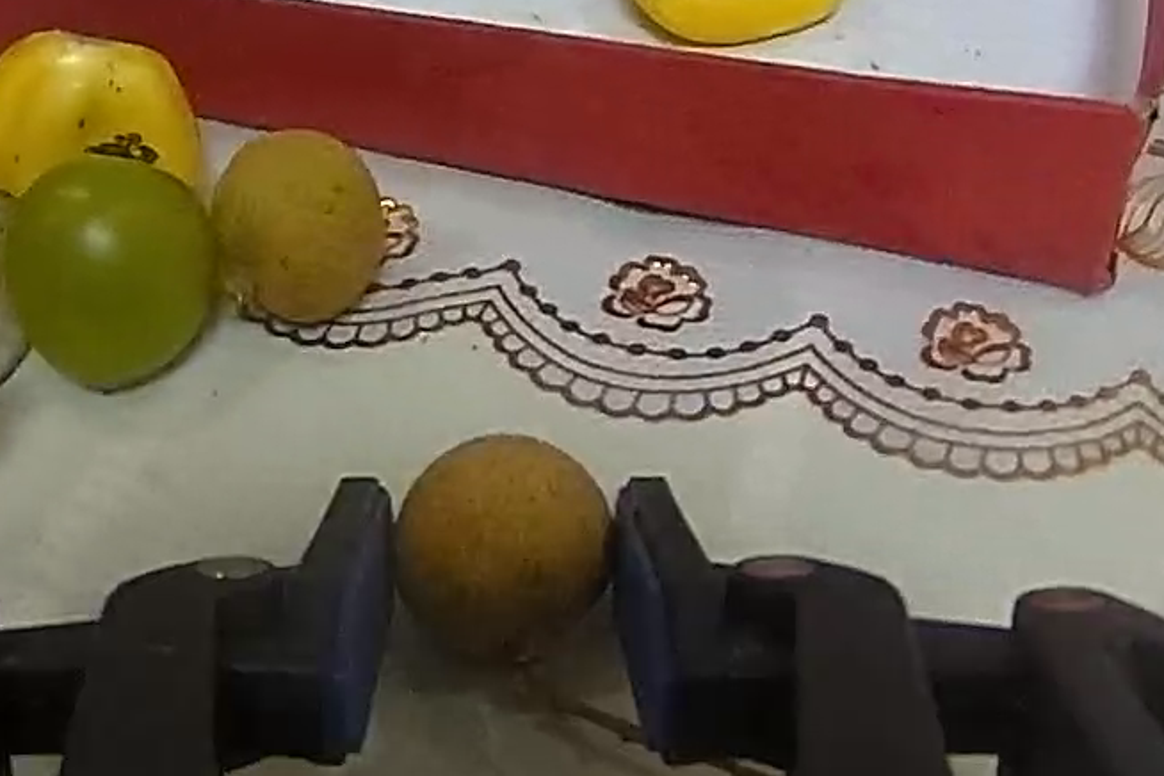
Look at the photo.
Suppose the picture is drawn on a screen starting at its bottom row. Which shows up first, the brown fruit seen at column 501, row 524 or the round green fruit seen at column 104, row 258? Format: JSON
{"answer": "the brown fruit"}

If crop_x is updated from the brown fruit seen at column 501, row 524's center x to the round green fruit seen at column 104, row 258's center x, does the crop move toward the left or right? Format: JSON
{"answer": "left"}

Between the round green fruit seen at column 104, row 258 and the image centre, which has the larger pixel x-coordinate, the centre or the object? Format: JSON
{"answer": "the centre"}

